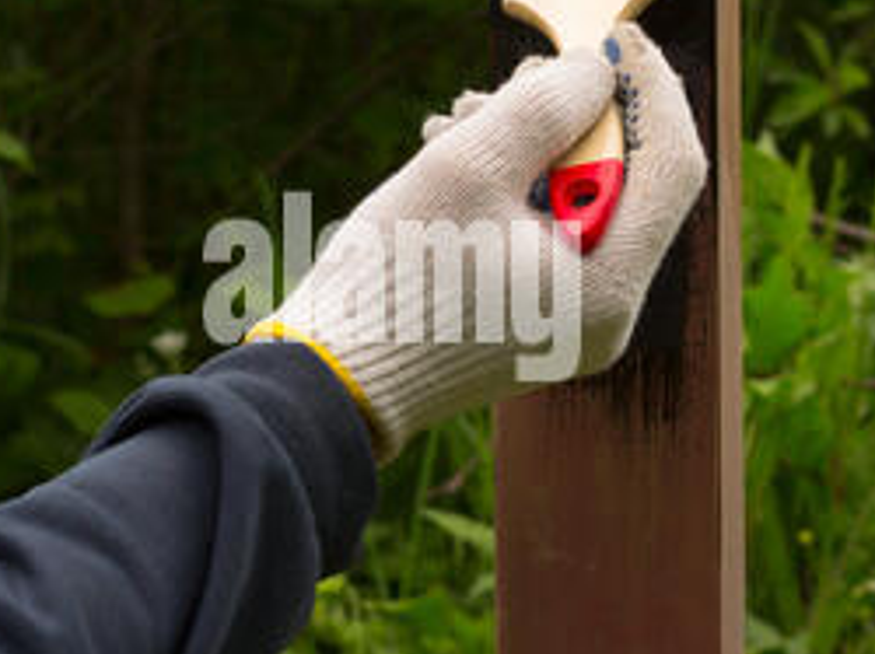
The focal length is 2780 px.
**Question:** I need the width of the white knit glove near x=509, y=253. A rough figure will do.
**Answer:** 11 cm wide.

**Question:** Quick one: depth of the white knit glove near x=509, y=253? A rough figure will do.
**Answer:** I'd say 111 cm.

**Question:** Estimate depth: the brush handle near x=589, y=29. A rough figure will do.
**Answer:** It's about 119 cm away.

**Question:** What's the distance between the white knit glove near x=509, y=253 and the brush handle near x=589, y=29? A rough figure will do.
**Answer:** Somewhere around 14 cm.

